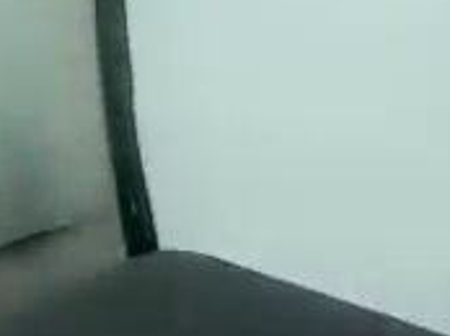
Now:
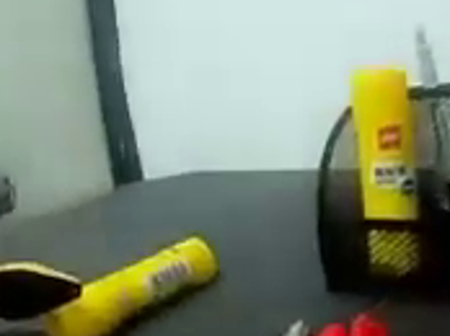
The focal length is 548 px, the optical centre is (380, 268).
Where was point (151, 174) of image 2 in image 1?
[162, 237]
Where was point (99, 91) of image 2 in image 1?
[110, 136]
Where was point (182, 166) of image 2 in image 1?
[196, 239]
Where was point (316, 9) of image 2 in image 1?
[356, 113]
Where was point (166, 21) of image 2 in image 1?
[182, 75]
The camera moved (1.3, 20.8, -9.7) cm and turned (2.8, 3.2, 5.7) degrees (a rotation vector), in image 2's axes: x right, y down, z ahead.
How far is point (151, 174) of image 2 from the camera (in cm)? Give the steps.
Match in image 1: (162, 237)
Lens distortion: too large to triangulate
Depth ≈ 97.8 cm
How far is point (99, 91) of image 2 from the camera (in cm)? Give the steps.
Match in image 1: (110, 136)
Lens distortion: too large to triangulate
Depth ≈ 93.4 cm
